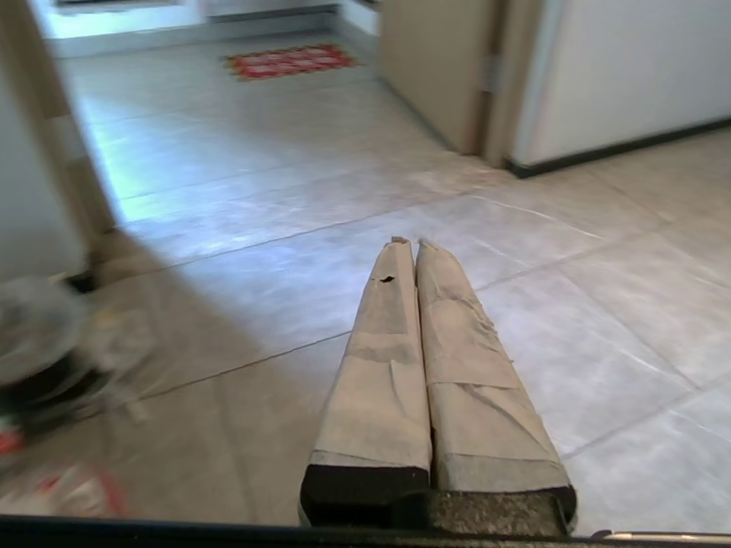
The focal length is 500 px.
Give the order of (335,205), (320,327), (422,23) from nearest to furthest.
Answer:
(320,327) → (335,205) → (422,23)

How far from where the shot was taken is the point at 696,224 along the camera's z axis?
1.364 metres

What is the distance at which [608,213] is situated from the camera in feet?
4.599

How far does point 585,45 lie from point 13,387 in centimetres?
151.7

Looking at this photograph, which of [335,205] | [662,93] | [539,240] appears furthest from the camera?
[662,93]

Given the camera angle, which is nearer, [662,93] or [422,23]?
[662,93]

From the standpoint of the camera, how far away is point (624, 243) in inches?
50.94

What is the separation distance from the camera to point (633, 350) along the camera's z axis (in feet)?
3.317

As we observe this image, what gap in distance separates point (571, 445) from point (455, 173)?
3.155ft

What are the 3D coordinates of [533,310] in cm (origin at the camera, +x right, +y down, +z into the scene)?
(37.3, 8.3, 109.6)

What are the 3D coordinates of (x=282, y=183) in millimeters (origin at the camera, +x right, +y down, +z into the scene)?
(-254, -276, 1524)

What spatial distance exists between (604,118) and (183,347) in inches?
55.04

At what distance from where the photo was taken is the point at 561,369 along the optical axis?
0.971m

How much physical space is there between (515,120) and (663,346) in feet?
2.591

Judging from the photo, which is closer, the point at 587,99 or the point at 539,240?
the point at 539,240

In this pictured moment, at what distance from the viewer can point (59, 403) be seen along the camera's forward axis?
831 millimetres

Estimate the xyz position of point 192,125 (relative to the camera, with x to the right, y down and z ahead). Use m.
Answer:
(-0.655, -0.562, 1.874)

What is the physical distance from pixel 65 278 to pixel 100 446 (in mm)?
452

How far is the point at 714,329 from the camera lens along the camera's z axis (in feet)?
3.472

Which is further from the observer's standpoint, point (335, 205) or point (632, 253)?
point (335, 205)

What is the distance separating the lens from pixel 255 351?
1.001 m

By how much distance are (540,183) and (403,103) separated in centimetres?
77.4

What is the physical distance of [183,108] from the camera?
1.993 meters
